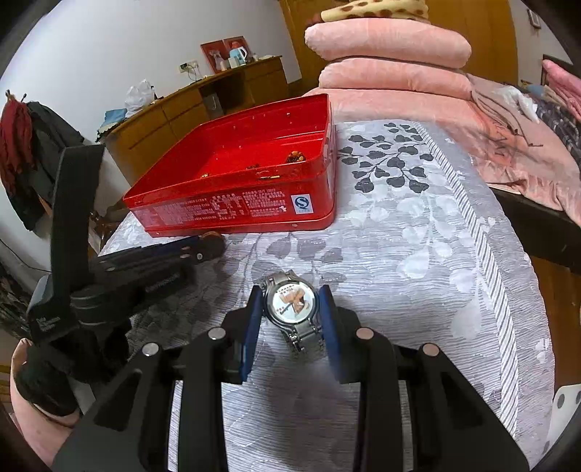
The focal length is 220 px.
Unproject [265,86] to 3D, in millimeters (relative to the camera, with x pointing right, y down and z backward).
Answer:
(-280, -1670, -2044)

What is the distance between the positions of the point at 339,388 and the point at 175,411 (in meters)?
0.118

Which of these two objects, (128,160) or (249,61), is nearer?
(128,160)

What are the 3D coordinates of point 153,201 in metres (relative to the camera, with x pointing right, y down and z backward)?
(-0.146, -0.039, -0.202)

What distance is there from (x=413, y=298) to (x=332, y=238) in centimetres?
8.2

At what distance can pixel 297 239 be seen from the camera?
194 mm

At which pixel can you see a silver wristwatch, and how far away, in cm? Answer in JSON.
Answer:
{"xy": [292, 303], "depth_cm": 11.7}

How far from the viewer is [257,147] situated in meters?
0.360

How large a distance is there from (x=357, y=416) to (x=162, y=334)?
0.163 meters

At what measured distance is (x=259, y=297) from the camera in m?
0.110

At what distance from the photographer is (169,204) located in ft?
0.663

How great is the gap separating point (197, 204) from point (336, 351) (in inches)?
6.95

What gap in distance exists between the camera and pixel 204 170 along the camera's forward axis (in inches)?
14.03

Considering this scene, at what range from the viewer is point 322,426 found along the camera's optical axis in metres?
0.092

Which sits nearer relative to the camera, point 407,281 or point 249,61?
point 407,281

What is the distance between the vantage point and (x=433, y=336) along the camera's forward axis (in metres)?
0.109

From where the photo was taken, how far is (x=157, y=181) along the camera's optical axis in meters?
0.273

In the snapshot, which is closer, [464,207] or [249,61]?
[464,207]
